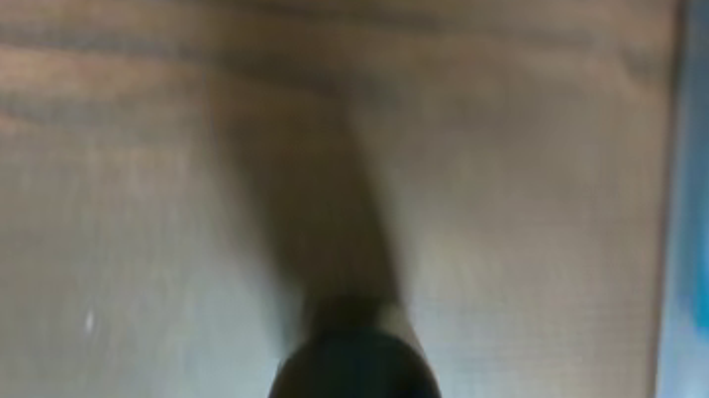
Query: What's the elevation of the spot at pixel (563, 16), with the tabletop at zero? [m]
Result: Roughly 0.000 metres.
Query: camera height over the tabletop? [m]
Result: Roughly 0.178 metres.
